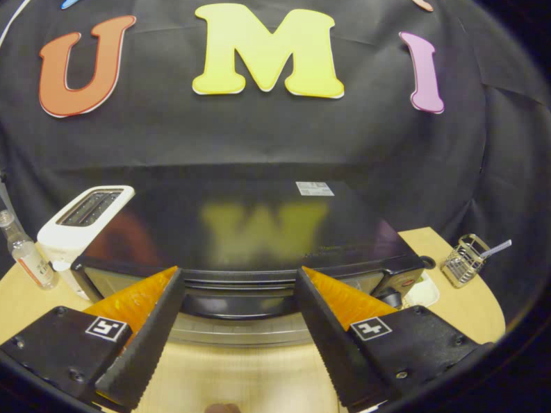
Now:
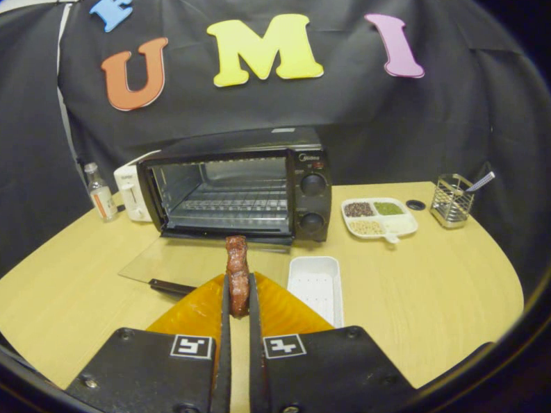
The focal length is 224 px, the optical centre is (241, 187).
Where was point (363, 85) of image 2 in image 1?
[385, 116]
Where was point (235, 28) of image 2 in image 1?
[237, 14]
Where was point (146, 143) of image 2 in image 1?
[86, 168]
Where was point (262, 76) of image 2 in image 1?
[265, 86]
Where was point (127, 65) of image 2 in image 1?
[72, 52]
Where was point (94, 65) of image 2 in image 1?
[33, 51]
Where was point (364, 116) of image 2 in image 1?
[378, 154]
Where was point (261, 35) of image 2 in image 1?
[271, 30]
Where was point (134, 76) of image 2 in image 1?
[77, 67]
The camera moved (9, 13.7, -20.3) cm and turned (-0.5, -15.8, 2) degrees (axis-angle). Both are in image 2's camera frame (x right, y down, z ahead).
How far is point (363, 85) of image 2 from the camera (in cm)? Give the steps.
Match in image 1: (385, 116)
Lens distortion: too large to triangulate
Depth ≈ 53.8 cm
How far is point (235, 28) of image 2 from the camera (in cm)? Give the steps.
Match in image 1: (237, 14)
Lens distortion: too large to triangulate
Depth ≈ 55.2 cm
